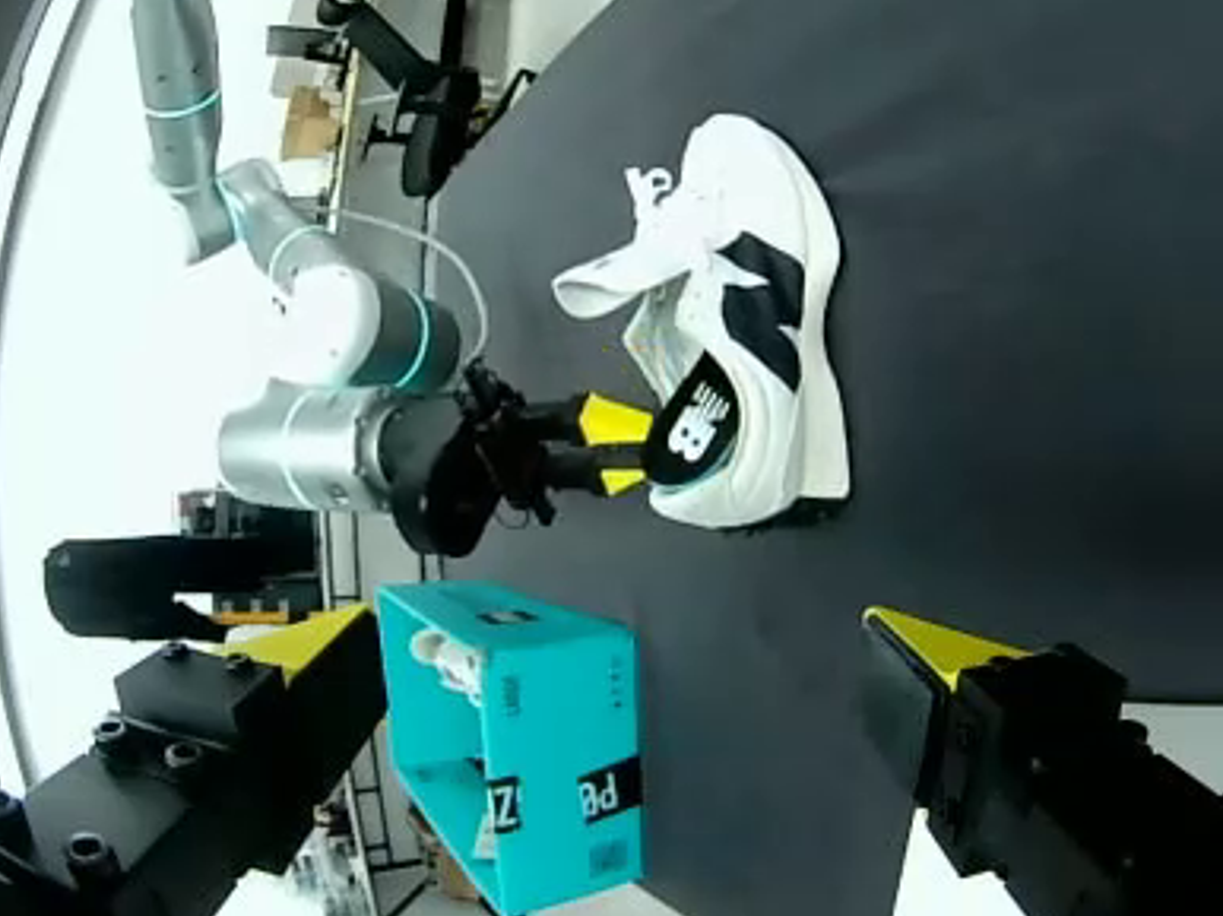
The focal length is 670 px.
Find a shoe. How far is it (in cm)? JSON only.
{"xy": [730, 264], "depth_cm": 40.7}
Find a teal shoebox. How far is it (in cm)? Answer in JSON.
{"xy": [524, 778], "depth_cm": 50.3}
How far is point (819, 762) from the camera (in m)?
0.394
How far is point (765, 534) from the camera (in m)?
0.465
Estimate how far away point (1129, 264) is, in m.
0.258
